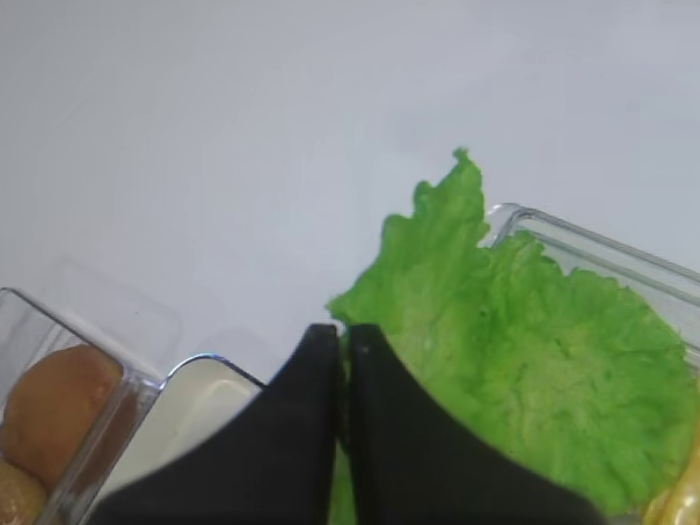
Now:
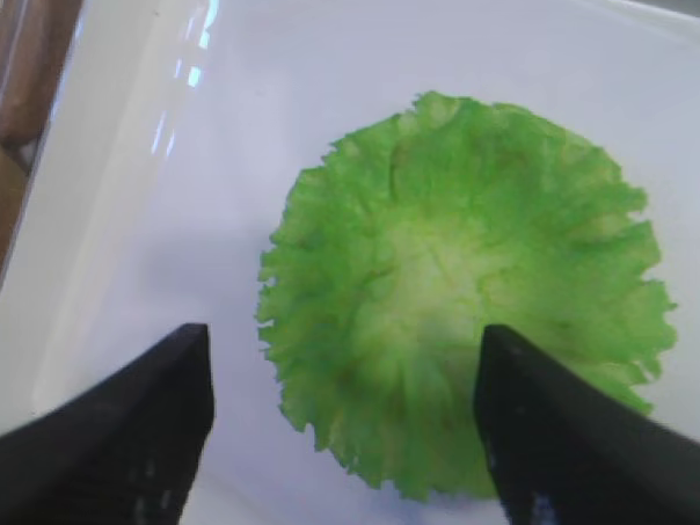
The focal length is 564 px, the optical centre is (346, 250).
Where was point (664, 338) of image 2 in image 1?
out of view
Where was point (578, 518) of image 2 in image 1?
on the gripper
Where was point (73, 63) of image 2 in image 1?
[116, 471]
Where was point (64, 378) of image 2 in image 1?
out of view
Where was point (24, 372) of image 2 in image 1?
out of view
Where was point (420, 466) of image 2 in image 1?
out of view
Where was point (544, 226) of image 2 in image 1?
out of view
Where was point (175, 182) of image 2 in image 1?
out of view
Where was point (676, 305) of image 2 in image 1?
out of view
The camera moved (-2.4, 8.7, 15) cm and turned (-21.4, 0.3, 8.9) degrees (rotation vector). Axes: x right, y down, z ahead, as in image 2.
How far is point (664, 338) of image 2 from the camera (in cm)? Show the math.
Same point in image 1: out of view, so can't triangulate
Estimated depth ≈ 14.6 cm
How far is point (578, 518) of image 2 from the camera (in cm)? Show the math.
Same point in image 1: it moves with the camera, so can't triangulate
Estimated depth ≈ 7.4 cm
